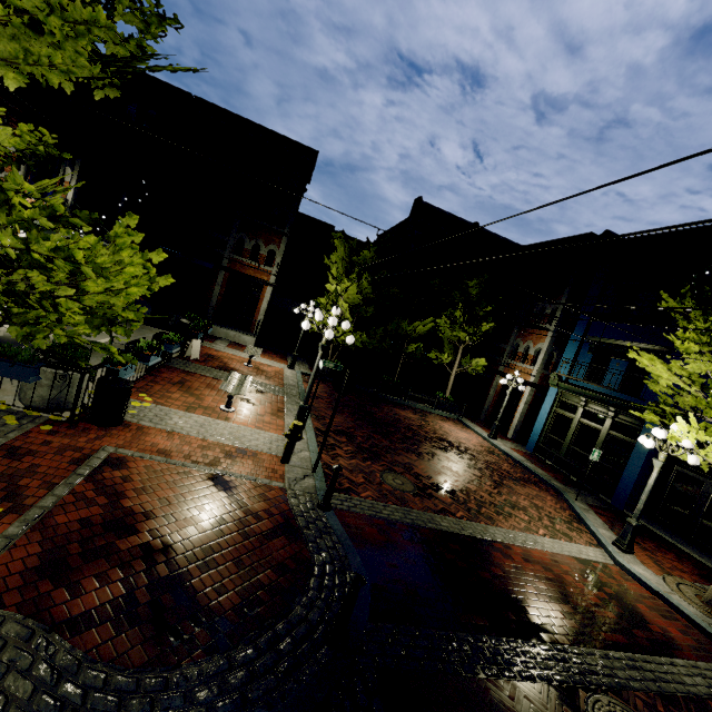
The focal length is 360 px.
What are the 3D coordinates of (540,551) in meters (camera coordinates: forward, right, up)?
(8.25, 4.27, -4.52)

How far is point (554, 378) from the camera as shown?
17891 mm

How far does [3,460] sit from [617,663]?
9714 mm

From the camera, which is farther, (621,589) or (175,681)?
(621,589)

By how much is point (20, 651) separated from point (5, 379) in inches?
259

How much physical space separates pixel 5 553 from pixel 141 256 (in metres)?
3.55

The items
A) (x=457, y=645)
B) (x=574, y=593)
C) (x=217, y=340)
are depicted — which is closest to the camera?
(x=457, y=645)

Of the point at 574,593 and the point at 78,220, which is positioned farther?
the point at 574,593

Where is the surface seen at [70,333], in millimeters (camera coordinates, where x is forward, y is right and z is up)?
(2881, -2309, 185)

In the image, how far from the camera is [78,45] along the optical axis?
9.28ft

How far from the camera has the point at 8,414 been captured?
247 inches

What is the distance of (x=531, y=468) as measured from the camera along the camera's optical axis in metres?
14.9

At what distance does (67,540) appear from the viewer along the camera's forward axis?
423 centimetres

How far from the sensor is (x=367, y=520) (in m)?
7.08

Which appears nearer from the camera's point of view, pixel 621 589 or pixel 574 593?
pixel 574 593

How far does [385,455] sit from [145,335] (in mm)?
11379

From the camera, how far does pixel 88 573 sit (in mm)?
3912

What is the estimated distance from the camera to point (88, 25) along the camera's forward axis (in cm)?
274

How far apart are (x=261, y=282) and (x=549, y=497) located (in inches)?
752

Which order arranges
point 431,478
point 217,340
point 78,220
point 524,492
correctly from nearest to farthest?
1. point 78,220
2. point 431,478
3. point 524,492
4. point 217,340

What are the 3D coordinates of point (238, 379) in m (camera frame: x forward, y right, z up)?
(11.34, -3.74, -0.76)

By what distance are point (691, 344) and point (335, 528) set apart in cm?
876

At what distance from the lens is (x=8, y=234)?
2.45 meters
